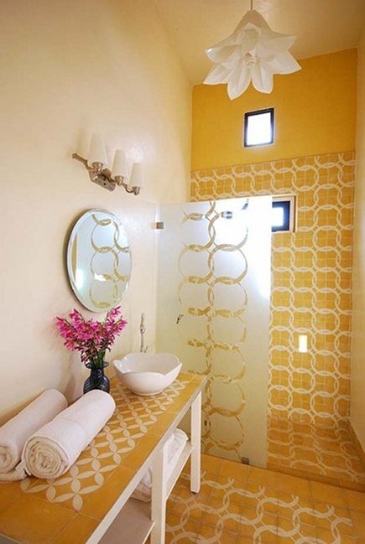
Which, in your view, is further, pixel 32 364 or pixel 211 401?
pixel 211 401

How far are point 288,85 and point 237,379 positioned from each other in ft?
8.84

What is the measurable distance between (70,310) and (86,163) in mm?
738

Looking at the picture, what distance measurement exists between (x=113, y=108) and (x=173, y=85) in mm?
1147

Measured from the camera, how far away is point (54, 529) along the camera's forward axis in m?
0.67

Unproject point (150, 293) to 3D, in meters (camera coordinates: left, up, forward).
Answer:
(0.25, -0.17, 2.12)

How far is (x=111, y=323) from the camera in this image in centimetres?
132

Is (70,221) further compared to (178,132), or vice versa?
(178,132)

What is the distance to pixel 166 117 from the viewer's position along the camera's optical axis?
91.0 inches

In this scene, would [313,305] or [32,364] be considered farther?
[313,305]

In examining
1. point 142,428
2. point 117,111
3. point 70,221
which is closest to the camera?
point 142,428

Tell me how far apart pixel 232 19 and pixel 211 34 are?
218mm

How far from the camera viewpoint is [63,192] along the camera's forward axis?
1.25m

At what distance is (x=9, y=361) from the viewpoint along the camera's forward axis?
101 cm

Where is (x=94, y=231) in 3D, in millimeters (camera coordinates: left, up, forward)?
(473, 216, 1443)

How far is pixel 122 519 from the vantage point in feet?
3.68

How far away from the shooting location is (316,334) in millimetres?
2461

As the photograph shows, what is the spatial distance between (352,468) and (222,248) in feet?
6.15

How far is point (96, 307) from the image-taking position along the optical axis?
57.9 inches

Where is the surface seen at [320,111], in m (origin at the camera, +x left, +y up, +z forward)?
(-1.26, 1.47, 2.46)

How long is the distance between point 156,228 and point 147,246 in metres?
0.20

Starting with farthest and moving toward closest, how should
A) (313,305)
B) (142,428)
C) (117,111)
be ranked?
(313,305) > (117,111) > (142,428)

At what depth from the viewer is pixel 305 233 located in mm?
2486
